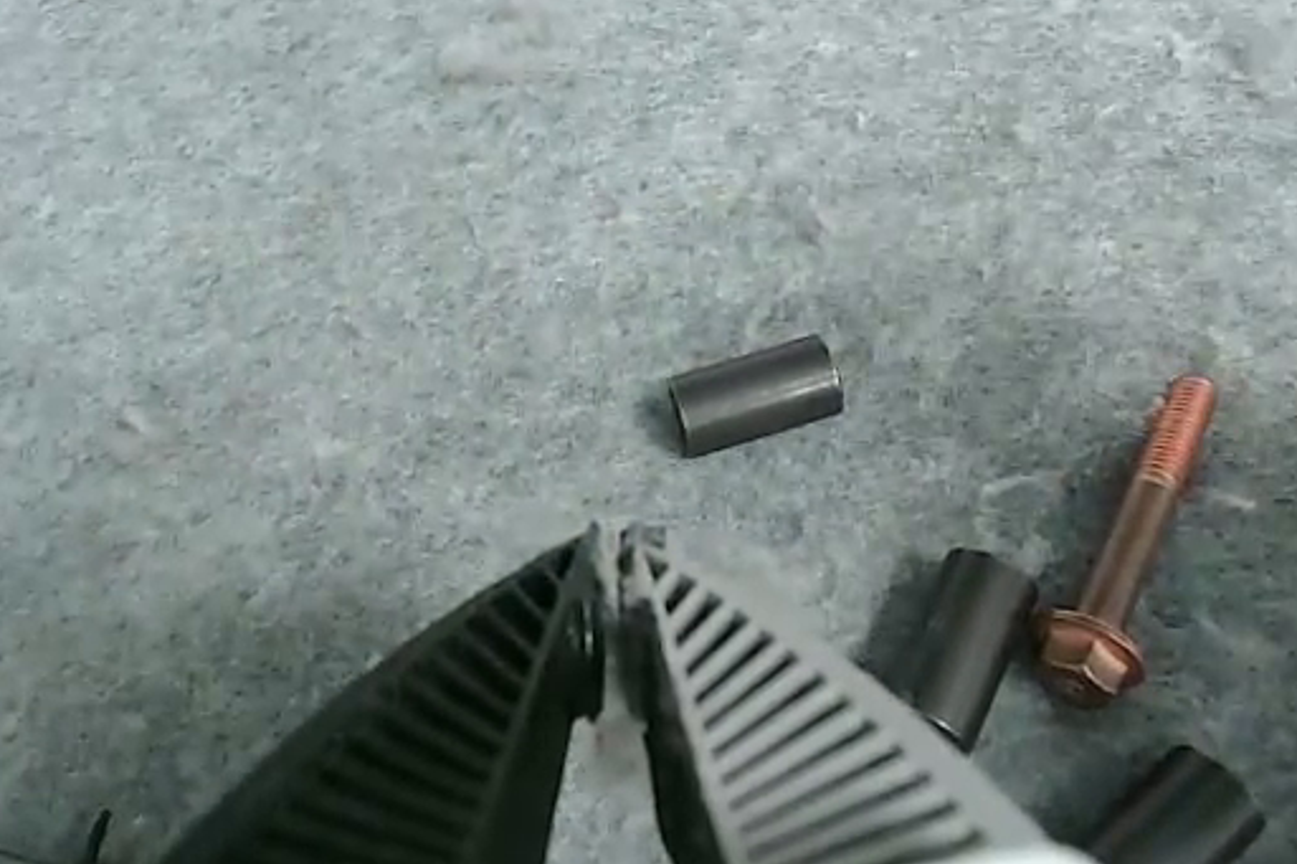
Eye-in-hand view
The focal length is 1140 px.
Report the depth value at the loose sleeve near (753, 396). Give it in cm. 22.7 centimeters.
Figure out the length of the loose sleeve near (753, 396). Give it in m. 0.033 meters.
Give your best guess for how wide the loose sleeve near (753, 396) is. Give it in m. 0.017 meters.
